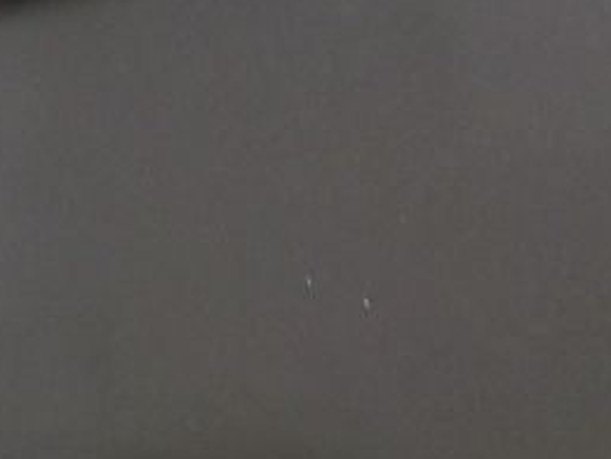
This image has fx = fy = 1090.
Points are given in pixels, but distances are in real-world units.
Please give distance of the point at <139, 224> from the point at <165, 36>. No need to be exact. Answer in a sentence.
Answer:
Taking depth into account, the point at <139, 224> and the point at <165, 36> are 5 centimetres apart.
Give me the depth of the point at <203, 351>. No need to be exact. Answer in a sentence.
Answer:
The point at <203, 351> is at a depth of 26 centimetres.
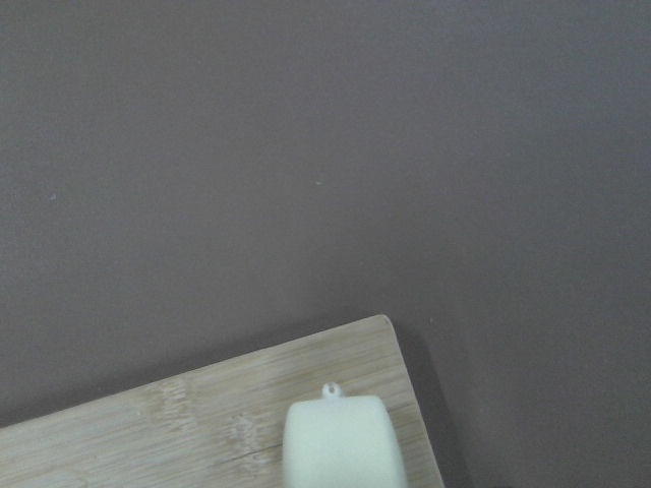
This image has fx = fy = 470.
Please give distance of the point at <286, 188> from the point at <56, 38>. No need to be exact. Answer in a sentence.
Answer:
Taking depth into account, the point at <286, 188> and the point at <56, 38> are 13 centimetres apart.
Give me the depth of the point at <580, 387>. No need to be exact. Answer in a sentence.
Answer:
The point at <580, 387> is at a depth of 19 centimetres.
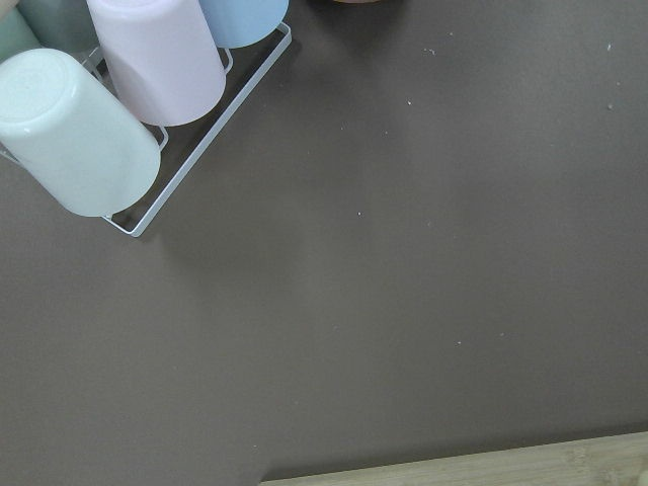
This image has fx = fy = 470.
Please give distance of the point at <567, 43> from the point at <241, 270>. No need to be exact. Answer in a sentence.
Answer:
Taking depth into account, the point at <567, 43> and the point at <241, 270> are 36 centimetres apart.
Give me the depth of the point at <45, 113>. No need to be exact. Answer in a sentence.
Answer:
The point at <45, 113> is at a depth of 24 centimetres.
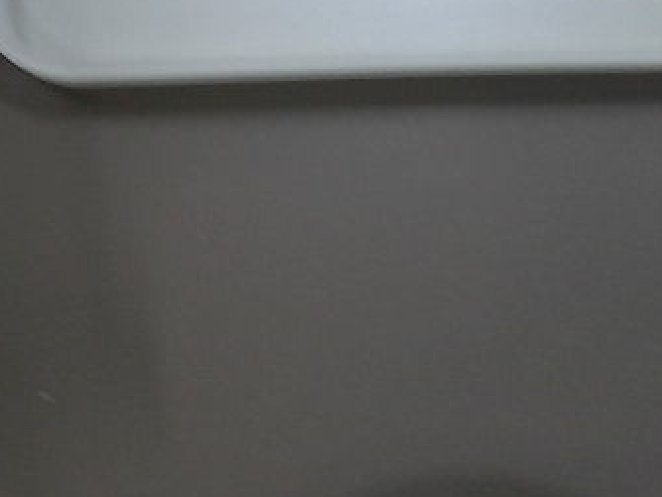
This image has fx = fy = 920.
Please give distance of the point at <253, 32> from the point at <428, 458>. No need to be exact. Answer in a sentence.
Answer:
Taking depth into account, the point at <253, 32> and the point at <428, 458> are 15 centimetres apart.
Give me the depth of the point at <393, 40>. No need to be exact. Answer in a sentence.
Answer:
The point at <393, 40> is at a depth of 32 centimetres.
